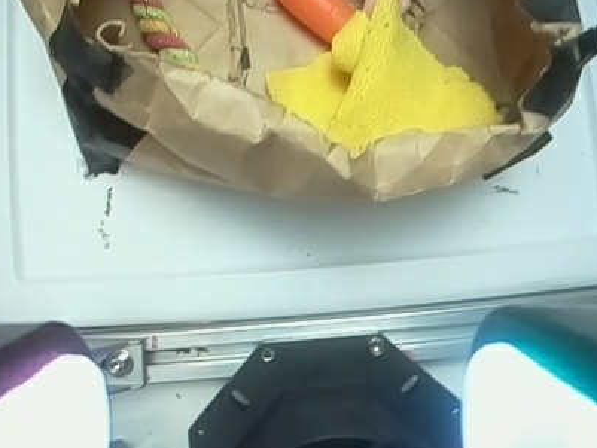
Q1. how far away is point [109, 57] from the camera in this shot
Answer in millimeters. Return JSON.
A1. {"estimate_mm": 185}

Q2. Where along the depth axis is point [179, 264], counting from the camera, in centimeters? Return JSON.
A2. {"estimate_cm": 29.1}

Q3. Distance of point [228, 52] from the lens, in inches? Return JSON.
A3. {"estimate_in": 11.5}

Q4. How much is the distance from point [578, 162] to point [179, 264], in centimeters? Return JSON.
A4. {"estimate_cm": 25.1}

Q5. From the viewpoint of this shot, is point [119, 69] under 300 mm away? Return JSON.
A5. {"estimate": true}

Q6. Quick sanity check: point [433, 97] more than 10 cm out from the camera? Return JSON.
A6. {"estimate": true}

